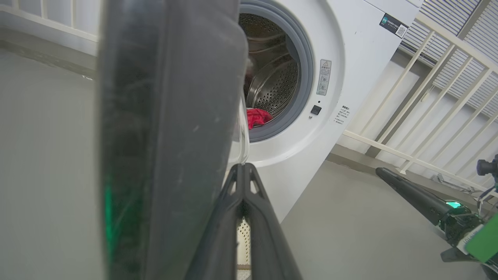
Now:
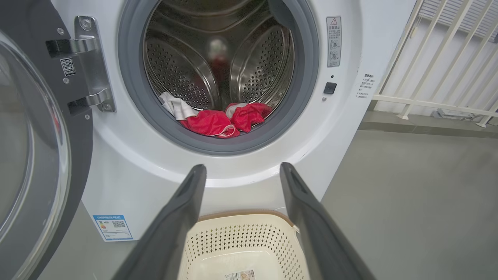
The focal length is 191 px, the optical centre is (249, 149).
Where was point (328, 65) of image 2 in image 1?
[317, 93]
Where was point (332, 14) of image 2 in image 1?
[325, 58]
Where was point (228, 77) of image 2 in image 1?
[248, 89]
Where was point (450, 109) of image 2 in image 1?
[450, 176]
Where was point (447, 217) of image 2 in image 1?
[414, 268]
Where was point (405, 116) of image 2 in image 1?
[403, 171]
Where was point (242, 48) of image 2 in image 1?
[265, 69]
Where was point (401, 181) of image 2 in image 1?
[381, 225]
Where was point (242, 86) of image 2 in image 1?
[258, 99]
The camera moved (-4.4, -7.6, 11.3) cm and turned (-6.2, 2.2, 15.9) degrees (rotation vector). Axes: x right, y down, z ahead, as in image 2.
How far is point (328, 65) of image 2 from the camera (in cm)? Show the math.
Same point in image 1: (317, 93)
Lens distortion: small
With the camera's turn undone = (317, 93) rotated by (6.2, -2.2, -15.9) degrees = (290, 54)
Shift in x = 290 - 328 = -38 px
Pixels from centre = 290 - 249 = 41 px
Depth = (focal length * move right - pixels from centre * move ahead) / shift = (191 * (-4.4) - 41 * 11.3) / (-38) = (-840.4 - 463.3) / (-38) = -1303.7 / (-38) = 34.3 cm
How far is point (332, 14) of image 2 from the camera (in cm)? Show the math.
Same point in image 1: (325, 58)
Lens distortion: too large to triangulate
Depth ≈ 29.5 cm
